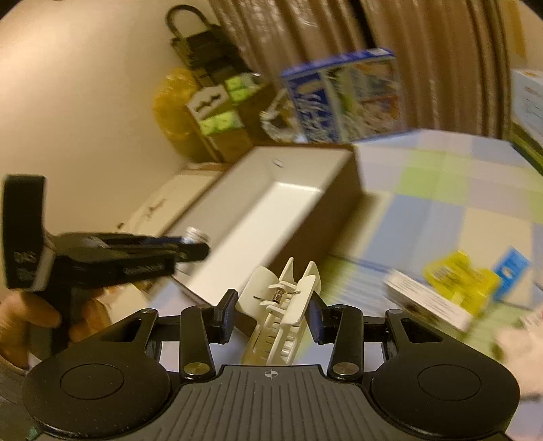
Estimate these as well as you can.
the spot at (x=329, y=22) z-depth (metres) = 1.054
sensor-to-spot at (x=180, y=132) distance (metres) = 1.485
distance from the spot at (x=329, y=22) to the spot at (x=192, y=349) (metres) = 1.633
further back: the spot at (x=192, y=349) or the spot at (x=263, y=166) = spot at (x=263, y=166)
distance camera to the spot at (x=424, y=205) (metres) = 0.390
